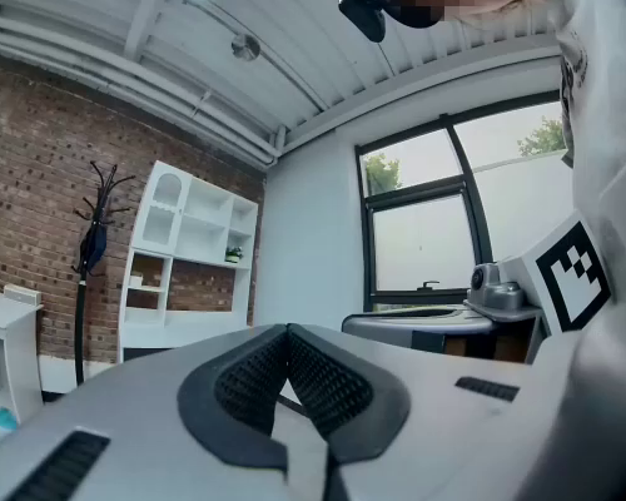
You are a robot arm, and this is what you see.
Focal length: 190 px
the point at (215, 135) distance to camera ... 5.2 ft.
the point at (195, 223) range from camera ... 4.6 ft.
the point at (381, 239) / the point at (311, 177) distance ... 3.1 ft.
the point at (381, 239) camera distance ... 5.6 ft.
